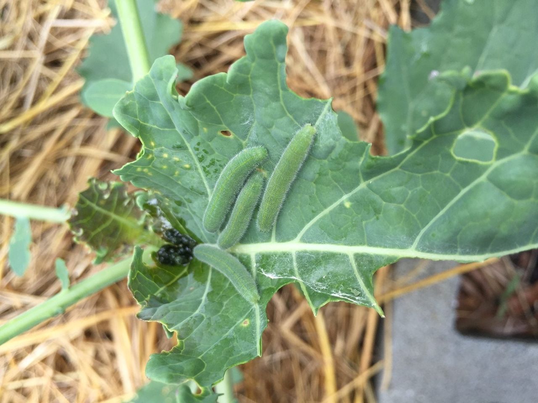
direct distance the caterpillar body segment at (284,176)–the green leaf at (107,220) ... 51 millimeters.
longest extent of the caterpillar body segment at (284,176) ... 26 millimeters.
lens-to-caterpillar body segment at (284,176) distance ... 135 millimeters.
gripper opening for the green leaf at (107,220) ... 18 millimeters.
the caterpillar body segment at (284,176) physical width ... 5 millimeters.
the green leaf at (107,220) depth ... 157 millimeters.
